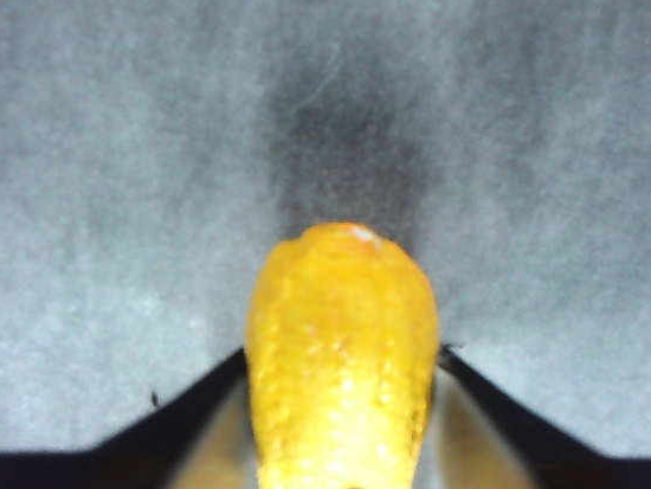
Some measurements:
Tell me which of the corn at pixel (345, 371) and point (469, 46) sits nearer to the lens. corn at pixel (345, 371)
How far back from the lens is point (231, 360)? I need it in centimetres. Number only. 11.6
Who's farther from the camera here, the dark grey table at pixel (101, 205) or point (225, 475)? dark grey table at pixel (101, 205)
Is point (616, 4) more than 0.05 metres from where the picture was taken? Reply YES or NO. YES
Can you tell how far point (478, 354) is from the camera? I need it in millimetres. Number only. 146
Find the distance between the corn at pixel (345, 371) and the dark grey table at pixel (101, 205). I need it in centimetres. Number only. 8.4
